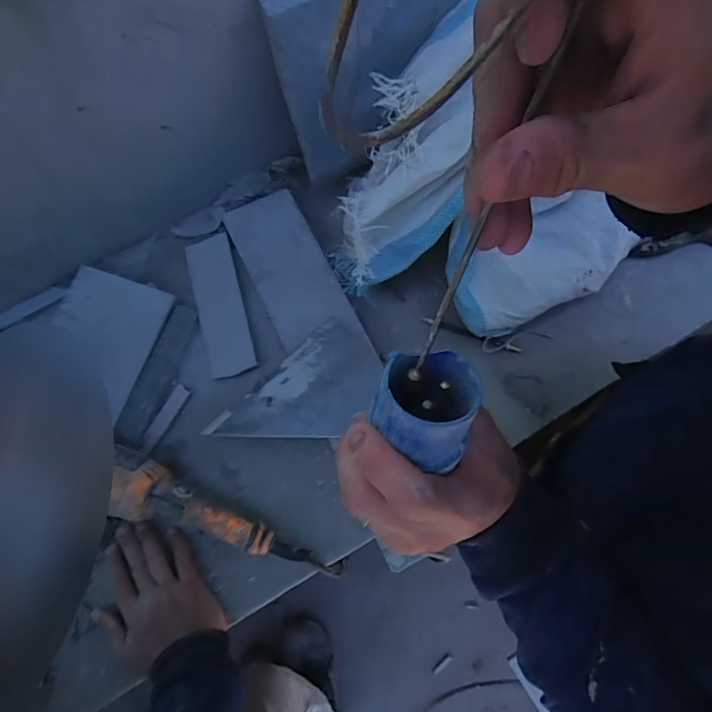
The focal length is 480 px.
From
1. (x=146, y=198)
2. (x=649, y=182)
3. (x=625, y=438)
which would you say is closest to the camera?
(x=649, y=182)

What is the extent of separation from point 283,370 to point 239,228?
8.09 inches

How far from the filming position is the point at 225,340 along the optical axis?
578 millimetres

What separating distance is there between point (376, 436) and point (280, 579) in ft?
1.28

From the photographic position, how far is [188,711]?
364mm

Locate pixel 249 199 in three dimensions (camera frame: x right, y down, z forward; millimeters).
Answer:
(-138, -204, 632)

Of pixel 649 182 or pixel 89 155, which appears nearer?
pixel 649 182

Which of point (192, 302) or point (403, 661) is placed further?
point (403, 661)

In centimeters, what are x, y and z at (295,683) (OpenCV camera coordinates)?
(-10.0, 54.7, 79.6)

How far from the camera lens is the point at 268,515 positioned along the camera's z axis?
0.54m

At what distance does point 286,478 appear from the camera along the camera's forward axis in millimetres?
554

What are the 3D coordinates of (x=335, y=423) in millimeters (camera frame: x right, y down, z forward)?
(-22, 75, 528)

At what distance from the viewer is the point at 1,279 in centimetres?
57.0

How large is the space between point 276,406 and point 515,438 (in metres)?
0.28

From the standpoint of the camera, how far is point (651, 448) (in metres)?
0.32

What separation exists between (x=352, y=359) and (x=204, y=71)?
0.33 meters

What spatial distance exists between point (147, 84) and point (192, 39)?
6.0 cm

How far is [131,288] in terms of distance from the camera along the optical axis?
1.936 feet

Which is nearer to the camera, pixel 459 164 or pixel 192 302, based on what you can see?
pixel 459 164

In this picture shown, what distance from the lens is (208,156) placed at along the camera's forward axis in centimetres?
57.1

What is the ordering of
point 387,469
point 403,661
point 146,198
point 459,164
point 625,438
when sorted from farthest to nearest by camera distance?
1. point 403,661
2. point 146,198
3. point 459,164
4. point 625,438
5. point 387,469

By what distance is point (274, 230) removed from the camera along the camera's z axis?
614 mm

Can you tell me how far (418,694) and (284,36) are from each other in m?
1.30
